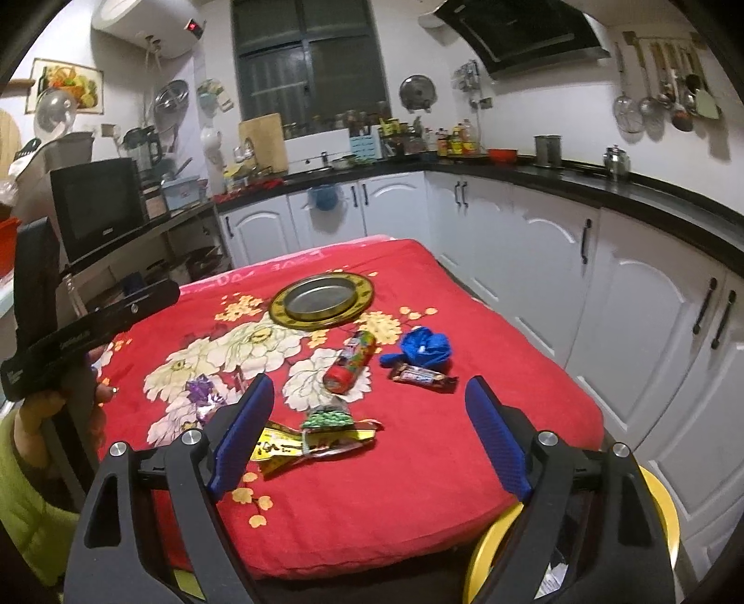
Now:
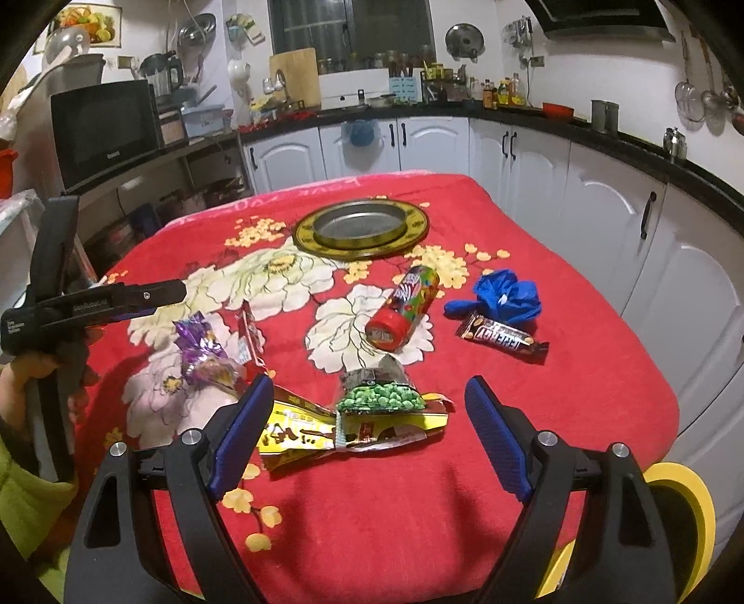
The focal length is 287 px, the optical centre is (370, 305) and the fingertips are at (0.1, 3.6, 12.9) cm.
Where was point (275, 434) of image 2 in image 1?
[265, 447]
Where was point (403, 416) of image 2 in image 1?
[344, 432]
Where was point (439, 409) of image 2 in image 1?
[367, 426]
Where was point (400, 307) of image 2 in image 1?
[345, 363]
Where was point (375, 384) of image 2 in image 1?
[323, 412]
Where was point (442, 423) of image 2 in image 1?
[370, 435]
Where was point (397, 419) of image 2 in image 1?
[340, 434]
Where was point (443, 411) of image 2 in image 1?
[371, 428]
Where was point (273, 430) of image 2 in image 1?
[264, 445]
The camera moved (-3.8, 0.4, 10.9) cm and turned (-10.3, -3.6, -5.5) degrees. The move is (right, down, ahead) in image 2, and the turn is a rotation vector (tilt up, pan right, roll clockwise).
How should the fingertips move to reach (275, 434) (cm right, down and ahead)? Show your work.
In image 1: (265, 447)
Lens distortion: too large to triangulate
Depth: about 15.3 cm
Right of the camera: about -5.7 cm
Down from the camera: about 7.8 cm
Offset = (right, down, depth) - fingertips = (-5.7, 7.8, 15.3) - (0.1, 3.6, 12.9) = (-5.8, 4.2, 2.4) cm
Between the fingers? no
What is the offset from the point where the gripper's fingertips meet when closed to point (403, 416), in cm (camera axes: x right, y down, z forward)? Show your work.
In image 1: (344, 432)
Lens distortion: too large to triangulate
Depth: about 16.5 cm
Right of the camera: about 2.1 cm
Down from the camera: about 6.8 cm
Offset = (right, down, depth) - fingertips = (2.1, 6.8, 16.5) - (0.1, 3.6, 12.9) = (2.0, 3.2, 3.6) cm
Between the fingers? no
